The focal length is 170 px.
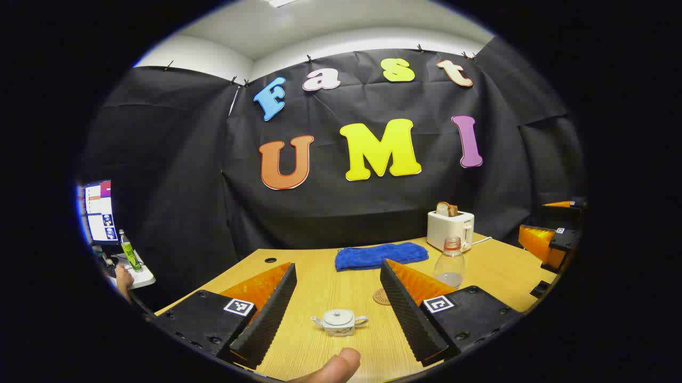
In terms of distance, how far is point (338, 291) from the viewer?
0.407 m

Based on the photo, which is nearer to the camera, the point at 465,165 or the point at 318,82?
the point at 465,165

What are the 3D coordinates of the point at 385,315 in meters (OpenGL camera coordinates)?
(0.102, -0.300, -0.271)

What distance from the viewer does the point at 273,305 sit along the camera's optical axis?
0.075m

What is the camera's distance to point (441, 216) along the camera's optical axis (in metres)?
0.556

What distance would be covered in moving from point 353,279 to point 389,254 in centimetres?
18.3

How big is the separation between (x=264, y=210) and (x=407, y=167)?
71.3 centimetres

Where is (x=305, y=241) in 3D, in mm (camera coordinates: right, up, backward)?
(-157, -253, -765)

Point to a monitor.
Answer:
(99, 212)

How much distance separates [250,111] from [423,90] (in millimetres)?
1042

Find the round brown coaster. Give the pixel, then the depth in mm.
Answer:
(381,296), 353 mm

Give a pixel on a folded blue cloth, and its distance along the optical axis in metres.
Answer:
[380, 255], 0.576 metres

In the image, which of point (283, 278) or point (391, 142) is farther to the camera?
point (391, 142)

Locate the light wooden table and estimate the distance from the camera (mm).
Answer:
(319, 276), 504 mm

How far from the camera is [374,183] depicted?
2.363 ft

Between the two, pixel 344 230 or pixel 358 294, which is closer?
pixel 358 294

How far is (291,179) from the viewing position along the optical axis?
78.8 centimetres

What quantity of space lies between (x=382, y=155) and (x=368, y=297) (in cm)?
62.1

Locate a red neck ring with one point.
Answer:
(452,246)

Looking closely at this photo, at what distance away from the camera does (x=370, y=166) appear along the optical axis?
0.728 metres

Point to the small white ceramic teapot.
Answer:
[340, 322]

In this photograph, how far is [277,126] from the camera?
2.733ft

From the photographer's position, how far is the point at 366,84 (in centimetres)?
74.7
